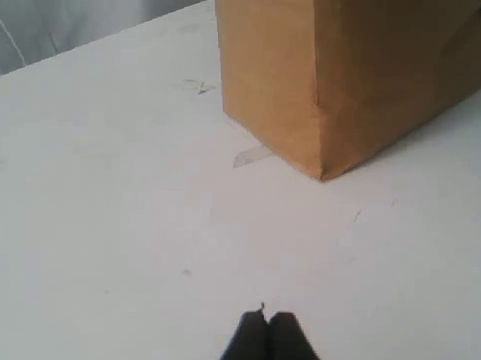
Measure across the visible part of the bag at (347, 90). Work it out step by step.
Real size ≈ 21.5 cm
Edge pixels: (223, 90), (477, 90)
Size in the image = 477 - 223 = 254 px
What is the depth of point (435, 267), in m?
0.290
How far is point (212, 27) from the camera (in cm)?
65.9
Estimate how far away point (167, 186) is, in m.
0.406
